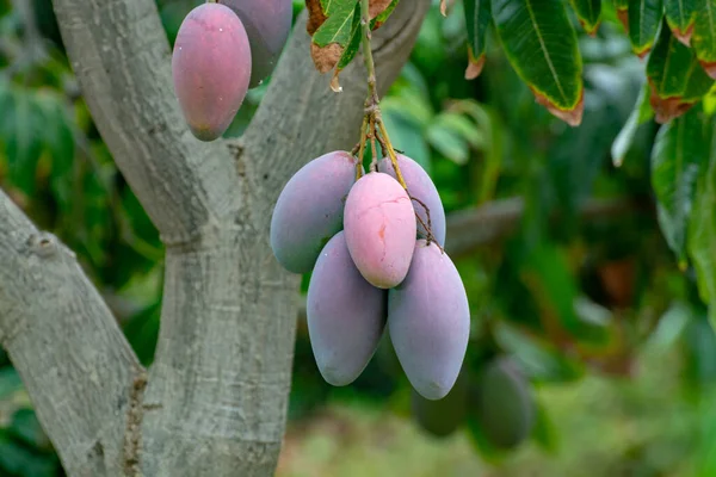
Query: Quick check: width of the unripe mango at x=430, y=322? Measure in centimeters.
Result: 5.7
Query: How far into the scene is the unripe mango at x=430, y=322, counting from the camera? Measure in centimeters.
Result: 106.7
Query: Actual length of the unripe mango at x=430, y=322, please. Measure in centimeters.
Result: 11.2
